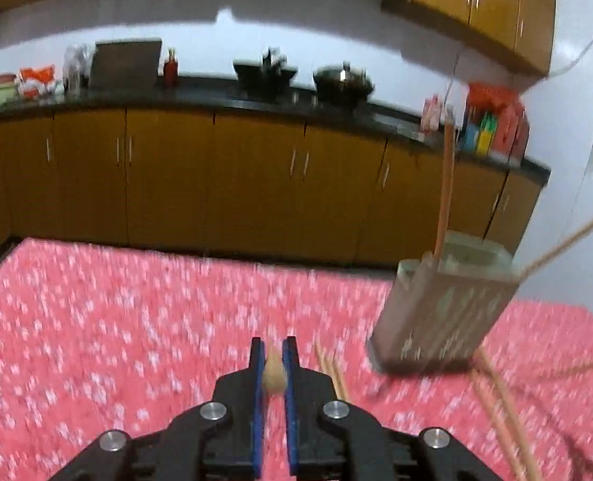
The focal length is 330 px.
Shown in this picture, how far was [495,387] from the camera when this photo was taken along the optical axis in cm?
31.9

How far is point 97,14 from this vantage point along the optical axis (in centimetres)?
129.5

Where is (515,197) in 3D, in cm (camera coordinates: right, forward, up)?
(129.9, 160.6, 28.0)

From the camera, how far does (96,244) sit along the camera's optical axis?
1402mm

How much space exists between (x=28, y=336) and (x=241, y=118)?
1.171 metres

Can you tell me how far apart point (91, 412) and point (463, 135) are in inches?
87.91

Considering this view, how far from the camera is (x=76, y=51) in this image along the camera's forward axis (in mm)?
1288

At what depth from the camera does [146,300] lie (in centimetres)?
34.3

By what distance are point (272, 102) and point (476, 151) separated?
47.78 inches

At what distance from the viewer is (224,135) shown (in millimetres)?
1272

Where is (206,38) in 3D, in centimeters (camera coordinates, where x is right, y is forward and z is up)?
(-47.4, 151.7, 114.0)

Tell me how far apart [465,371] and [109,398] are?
39.1cm

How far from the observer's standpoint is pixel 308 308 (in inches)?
15.45

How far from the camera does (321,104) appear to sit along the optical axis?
1.496 metres

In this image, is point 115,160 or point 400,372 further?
point 115,160

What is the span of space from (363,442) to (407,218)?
1.627 m

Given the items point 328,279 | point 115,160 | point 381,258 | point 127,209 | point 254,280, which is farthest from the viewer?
point 381,258

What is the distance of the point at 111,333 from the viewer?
28.7 cm

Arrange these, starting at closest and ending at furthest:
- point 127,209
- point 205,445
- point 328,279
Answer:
point 205,445 < point 328,279 < point 127,209

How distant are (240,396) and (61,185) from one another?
160.3 cm

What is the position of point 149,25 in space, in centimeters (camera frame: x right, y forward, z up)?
(-79.2, 141.1, 124.9)

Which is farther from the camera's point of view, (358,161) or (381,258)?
(381,258)

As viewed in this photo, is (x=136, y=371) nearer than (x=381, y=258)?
Yes
